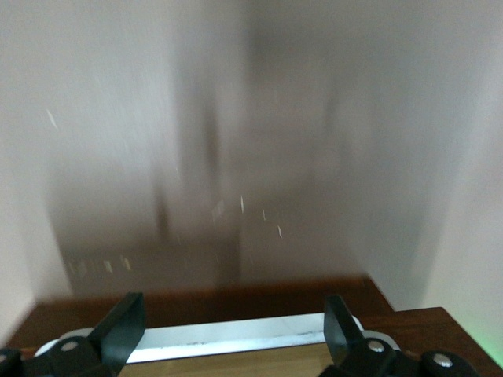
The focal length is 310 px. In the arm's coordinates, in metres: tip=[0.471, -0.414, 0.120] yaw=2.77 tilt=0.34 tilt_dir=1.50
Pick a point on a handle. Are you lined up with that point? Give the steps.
Handle: pixel (227, 338)
Where the gripper would land: (227, 209)
Offset right in the image ≈ -0.005 m
Offset up in the image ≈ -0.028 m
Image right, in the arm's axes = (cos(yaw), sin(yaw)) = (cos(2.77), sin(2.77)) = (-0.932, 0.363)
Image up, in the arm's axes = (-sin(yaw), cos(yaw)) = (-0.363, -0.932)
Move = offset right × image right + offset up × image up = -0.005 × (-0.932, 0.363) + (-0.028) × (-0.363, -0.932) = (0.015, 0.024) m
Goal = tip + move = (0.471, -0.414) + (0.015, 0.024) = (0.486, -0.390) m
Length of the move = √(0.015² + 0.024²) = 0.028 m
Lined up (within 0.02 m)? 0.028 ≥ 0.02, so no
